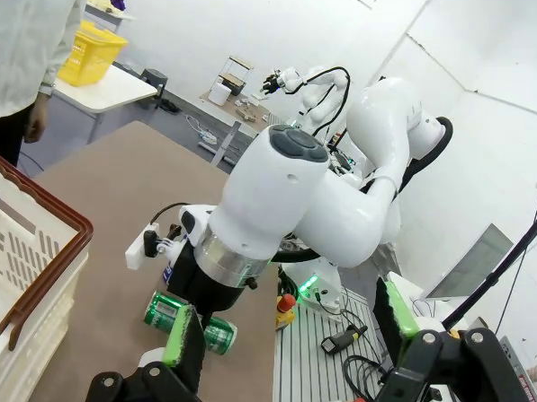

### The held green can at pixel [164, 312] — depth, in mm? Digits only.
432

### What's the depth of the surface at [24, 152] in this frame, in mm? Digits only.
1728

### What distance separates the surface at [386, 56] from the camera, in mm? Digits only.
3188

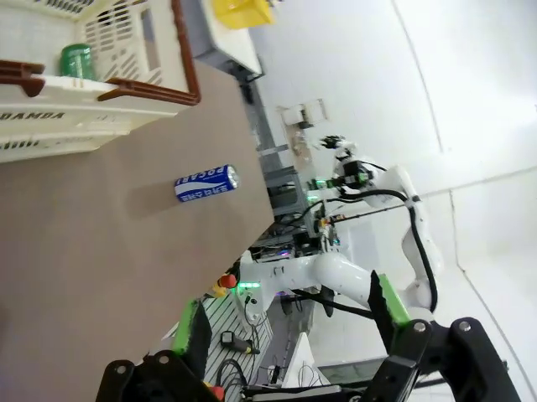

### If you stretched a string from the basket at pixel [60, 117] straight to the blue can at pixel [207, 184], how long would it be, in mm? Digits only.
375

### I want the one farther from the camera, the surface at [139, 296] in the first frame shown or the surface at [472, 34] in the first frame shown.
surface at [472, 34] in the first frame shown

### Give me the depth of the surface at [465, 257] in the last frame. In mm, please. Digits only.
3334

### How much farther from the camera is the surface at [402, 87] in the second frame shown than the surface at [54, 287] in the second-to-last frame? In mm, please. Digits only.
2971

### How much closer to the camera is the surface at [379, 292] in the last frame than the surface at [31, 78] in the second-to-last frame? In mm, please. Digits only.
428

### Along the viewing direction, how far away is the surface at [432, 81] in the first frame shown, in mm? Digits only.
3238

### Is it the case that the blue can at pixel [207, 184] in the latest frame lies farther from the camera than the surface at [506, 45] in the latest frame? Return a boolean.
false

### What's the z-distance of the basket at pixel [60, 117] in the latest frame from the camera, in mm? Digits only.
223

